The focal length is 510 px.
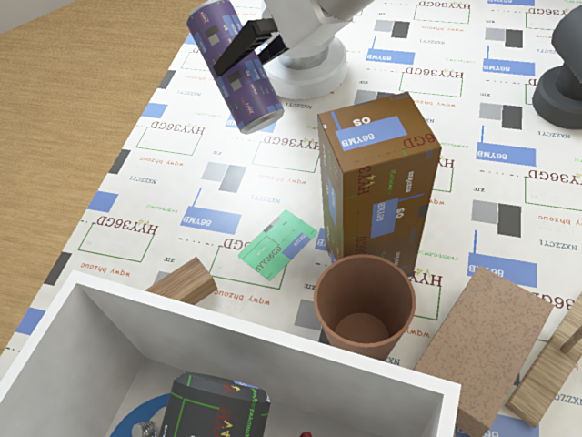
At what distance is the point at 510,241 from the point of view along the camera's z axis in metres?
0.577

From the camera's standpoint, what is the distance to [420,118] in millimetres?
411

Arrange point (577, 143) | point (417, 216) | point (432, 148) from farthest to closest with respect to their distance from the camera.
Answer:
point (577, 143) → point (417, 216) → point (432, 148)

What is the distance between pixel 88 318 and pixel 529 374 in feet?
1.322

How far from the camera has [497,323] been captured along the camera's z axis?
47.3 cm

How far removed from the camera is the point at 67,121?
6.927ft

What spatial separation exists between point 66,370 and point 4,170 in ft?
6.087

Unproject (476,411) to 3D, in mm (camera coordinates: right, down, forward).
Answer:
(158, 163, 431)

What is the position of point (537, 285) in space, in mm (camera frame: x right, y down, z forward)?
(264, 71, 544)

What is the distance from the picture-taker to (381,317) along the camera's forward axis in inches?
20.73

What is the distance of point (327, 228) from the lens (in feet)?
1.769

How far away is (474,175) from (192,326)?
0.415m

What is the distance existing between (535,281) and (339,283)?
22.2 cm

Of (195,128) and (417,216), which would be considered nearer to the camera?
(417,216)

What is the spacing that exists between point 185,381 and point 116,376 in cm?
18.1

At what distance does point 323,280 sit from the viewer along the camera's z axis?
464mm

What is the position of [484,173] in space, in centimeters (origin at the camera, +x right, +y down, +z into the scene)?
(24.2, -5.6, 63.5)

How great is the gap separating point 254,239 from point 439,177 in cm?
24.5

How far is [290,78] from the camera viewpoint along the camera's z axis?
717 mm

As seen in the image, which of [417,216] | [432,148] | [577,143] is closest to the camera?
[432,148]

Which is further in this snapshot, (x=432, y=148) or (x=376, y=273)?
(x=376, y=273)

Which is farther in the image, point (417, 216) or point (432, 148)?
point (417, 216)

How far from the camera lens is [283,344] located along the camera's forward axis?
353 millimetres
